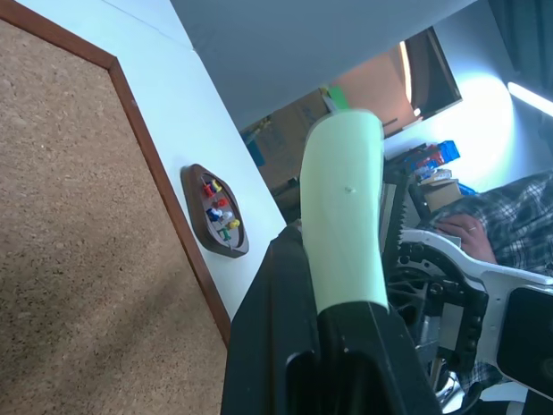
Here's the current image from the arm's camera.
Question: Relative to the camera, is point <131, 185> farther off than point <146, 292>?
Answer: yes

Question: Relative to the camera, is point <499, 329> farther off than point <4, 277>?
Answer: yes

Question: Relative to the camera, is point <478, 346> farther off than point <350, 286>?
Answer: yes

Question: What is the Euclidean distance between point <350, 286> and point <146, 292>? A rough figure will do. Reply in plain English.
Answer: I get 0.16 metres.

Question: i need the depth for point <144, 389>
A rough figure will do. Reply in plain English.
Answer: 0.17 metres, roughly.

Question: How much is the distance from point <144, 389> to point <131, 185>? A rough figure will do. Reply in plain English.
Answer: About 0.12 metres, straight-line.

